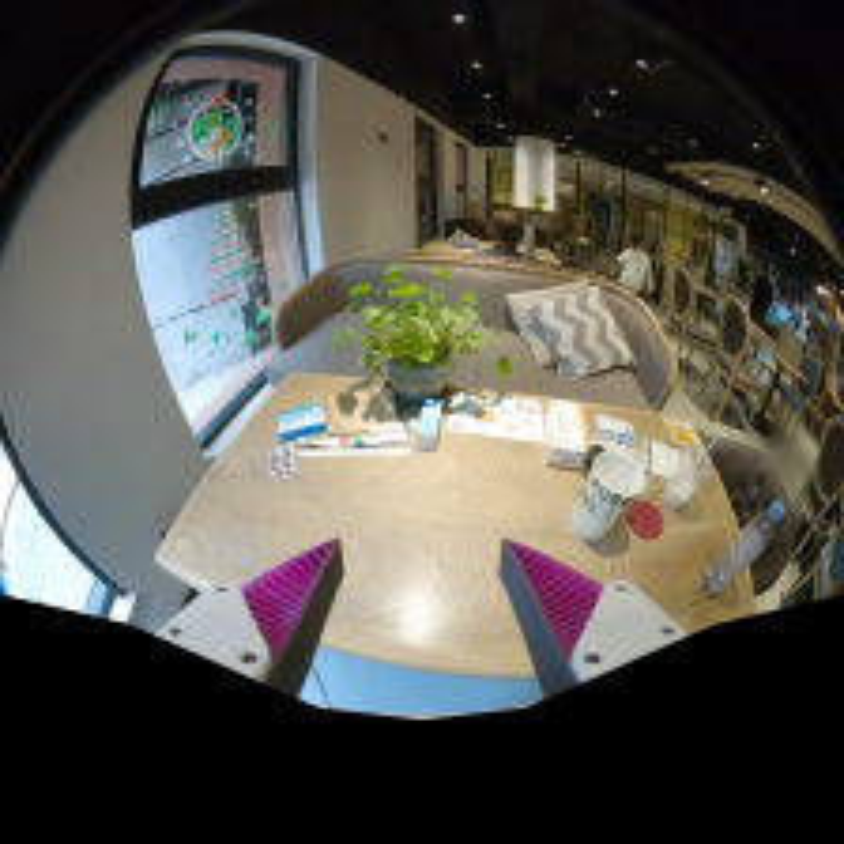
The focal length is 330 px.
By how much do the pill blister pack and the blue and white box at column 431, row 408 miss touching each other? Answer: approx. 24.0 cm
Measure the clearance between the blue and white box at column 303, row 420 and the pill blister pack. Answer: approx. 1.5 cm
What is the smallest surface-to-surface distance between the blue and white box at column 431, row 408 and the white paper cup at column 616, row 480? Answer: approx. 28.5 cm
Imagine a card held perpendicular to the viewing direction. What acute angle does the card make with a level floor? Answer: approx. 50°
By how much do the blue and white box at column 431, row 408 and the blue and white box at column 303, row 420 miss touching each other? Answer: approx. 19.3 cm
